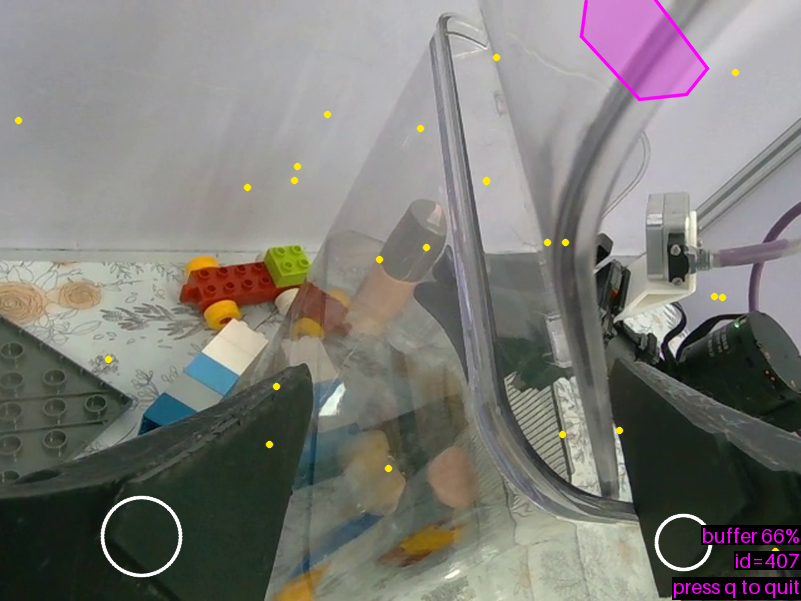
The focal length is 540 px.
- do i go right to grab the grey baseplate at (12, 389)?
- nope
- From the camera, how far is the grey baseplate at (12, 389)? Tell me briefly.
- Roughly 34.9cm.
